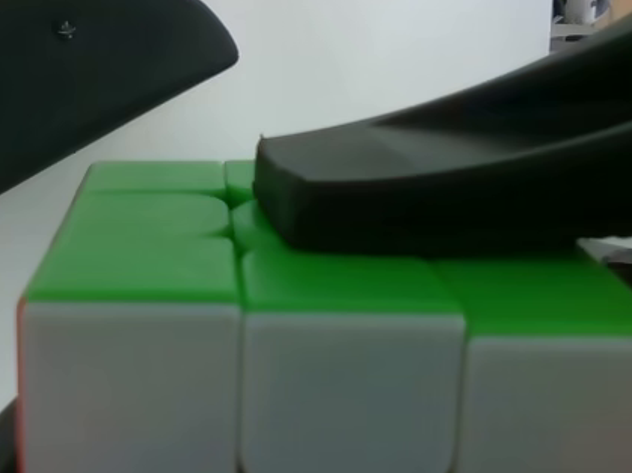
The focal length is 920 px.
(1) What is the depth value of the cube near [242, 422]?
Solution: It's 77 millimeters away.
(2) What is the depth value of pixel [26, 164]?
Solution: It's 326 millimeters away.
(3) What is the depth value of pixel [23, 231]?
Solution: It's 368 millimeters away.
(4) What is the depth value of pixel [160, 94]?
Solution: It's 371 millimeters away.
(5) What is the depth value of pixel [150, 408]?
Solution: It's 76 millimeters away.
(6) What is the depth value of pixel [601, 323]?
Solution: It's 77 millimeters away.
